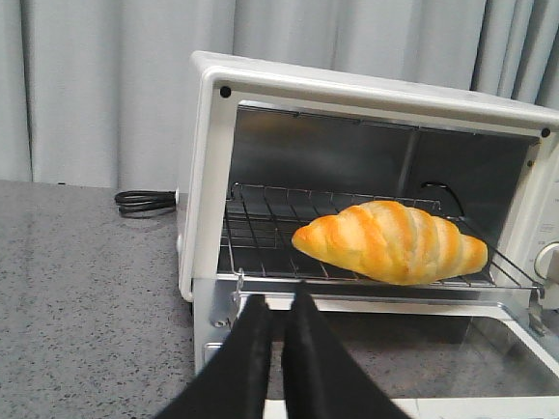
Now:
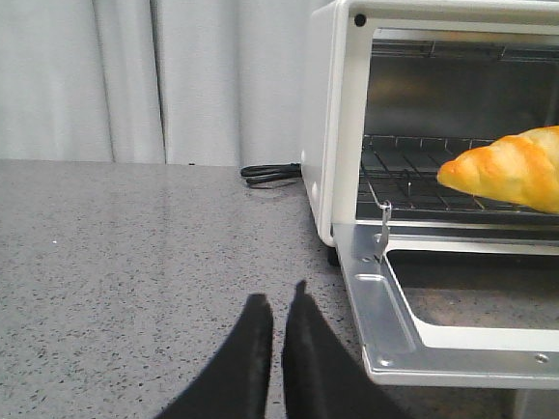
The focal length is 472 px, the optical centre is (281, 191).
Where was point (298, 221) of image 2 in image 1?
[168, 261]
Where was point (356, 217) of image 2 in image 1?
[218, 271]
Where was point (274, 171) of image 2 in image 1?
[150, 199]
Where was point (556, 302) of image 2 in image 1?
[389, 353]
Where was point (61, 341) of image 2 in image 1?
out of view
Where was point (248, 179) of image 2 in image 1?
[121, 207]
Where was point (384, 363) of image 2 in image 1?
out of view
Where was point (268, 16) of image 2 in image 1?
[152, 40]
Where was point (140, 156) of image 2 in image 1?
[2, 170]
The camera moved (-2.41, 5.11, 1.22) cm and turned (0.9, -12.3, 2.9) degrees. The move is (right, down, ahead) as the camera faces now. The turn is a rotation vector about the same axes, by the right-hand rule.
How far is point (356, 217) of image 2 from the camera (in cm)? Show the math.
Same point in image 1: (218, 271)
Lens distortion: small
Corrected for the turn = (218, 271) rotated by (-0.9, 12.3, -2.9) degrees = (324, 279)
Shift in y = 279 - 217 = 62 px
Pixels from centre = 279 - 191 = 88 px
Depth = (focal length * move down - pixels from centre * move ahead) / shift = (472 * 5.11 - 88 * 1.22) / 62 = (2411.92 - 107.36) / 62 = 2304.56 / 62 = 37.2 cm
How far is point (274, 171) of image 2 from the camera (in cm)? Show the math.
Same point in image 1: (150, 199)
Lens distortion: small
Corrected for the turn = (150, 199) rotated by (-0.9, 12.3, -2.9) degrees = (255, 210)
Shift in y = 210 - 171 = 39 px
Pixels from centre = 210 - 191 = 19 px
Depth = (focal length * move down - pixels from centre * move ahead) / shift = (472 * 5.11 - 19 * 1.22) / 39 = (2411.92 - 23.18) / 39 = 2388.74 / 39 = 61.2 cm
